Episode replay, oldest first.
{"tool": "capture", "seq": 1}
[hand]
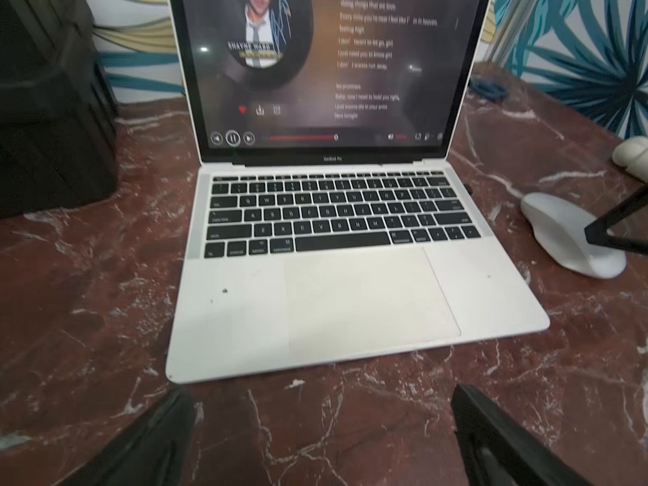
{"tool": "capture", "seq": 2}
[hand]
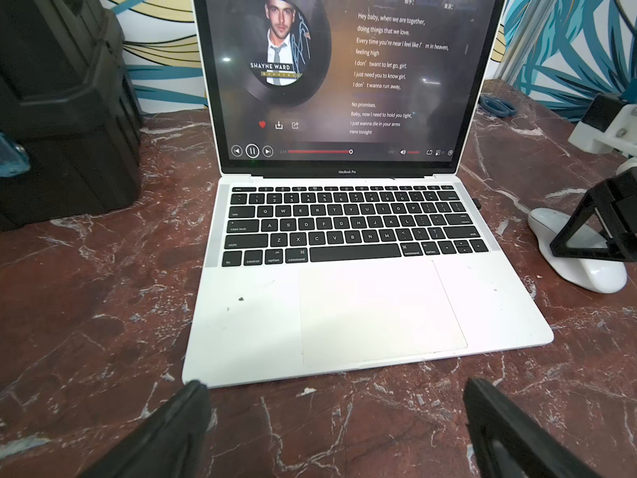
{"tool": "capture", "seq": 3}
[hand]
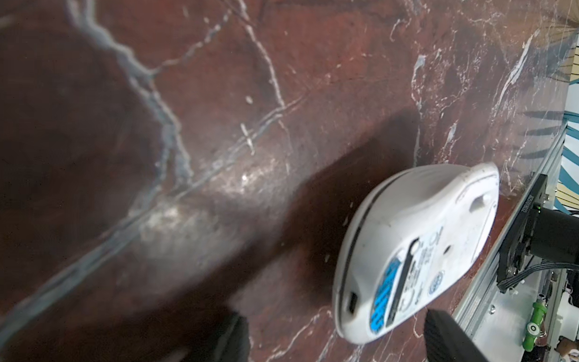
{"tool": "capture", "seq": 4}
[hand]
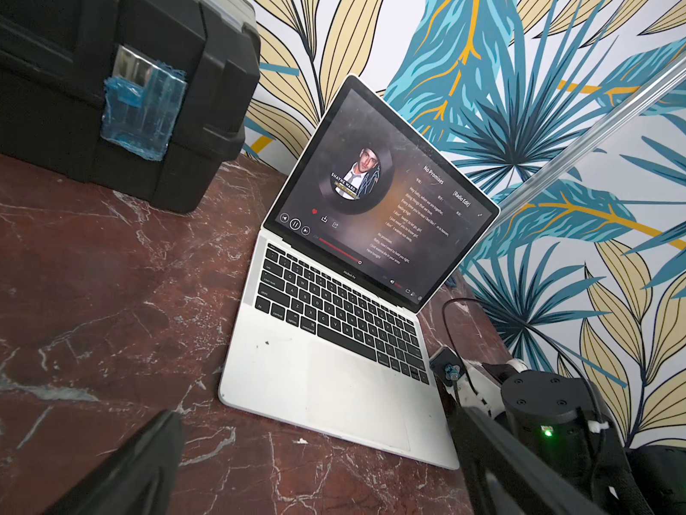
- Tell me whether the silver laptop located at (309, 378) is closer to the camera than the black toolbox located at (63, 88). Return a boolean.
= False
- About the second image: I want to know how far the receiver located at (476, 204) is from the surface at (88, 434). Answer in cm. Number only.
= 41.3
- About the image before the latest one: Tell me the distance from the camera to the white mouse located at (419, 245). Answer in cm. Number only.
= 11.3
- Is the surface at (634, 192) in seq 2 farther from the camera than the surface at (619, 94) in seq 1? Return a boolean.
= False
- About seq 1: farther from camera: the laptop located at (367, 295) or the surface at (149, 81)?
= surface at (149, 81)
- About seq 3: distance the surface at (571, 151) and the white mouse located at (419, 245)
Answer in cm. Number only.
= 71.1
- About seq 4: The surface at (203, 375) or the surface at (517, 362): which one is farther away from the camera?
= surface at (517, 362)
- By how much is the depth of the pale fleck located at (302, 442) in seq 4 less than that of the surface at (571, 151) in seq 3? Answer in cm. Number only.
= 31.7
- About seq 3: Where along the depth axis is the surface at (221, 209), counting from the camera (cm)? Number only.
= 9.1
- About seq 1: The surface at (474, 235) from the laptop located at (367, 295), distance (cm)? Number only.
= 14.1
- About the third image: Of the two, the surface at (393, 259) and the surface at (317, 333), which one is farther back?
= surface at (317, 333)
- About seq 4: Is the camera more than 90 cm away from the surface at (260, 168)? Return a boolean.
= False
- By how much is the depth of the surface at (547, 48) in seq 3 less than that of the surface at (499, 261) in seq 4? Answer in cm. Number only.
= 55.7
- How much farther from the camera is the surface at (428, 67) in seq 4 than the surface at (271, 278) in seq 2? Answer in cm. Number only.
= 27.4
